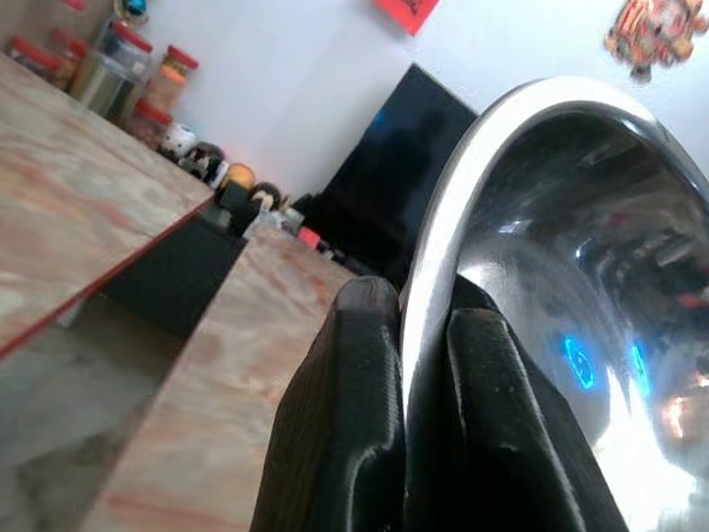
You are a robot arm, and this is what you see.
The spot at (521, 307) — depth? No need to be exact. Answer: roughly 15 cm
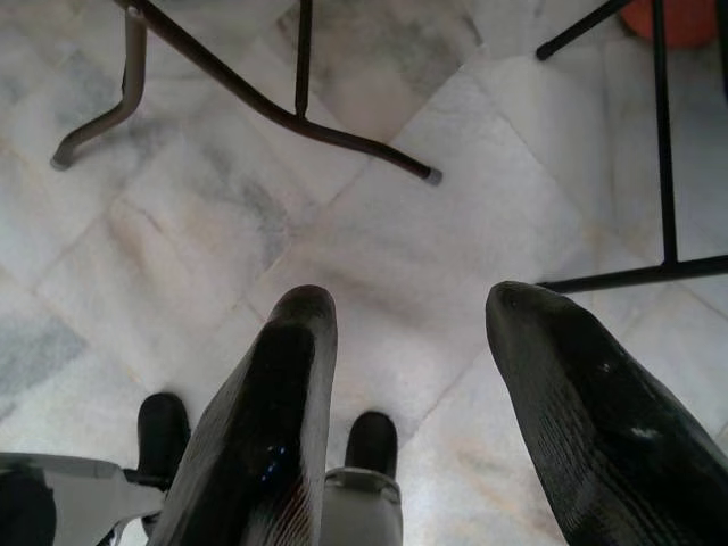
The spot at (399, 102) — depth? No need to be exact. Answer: roughly 77 cm
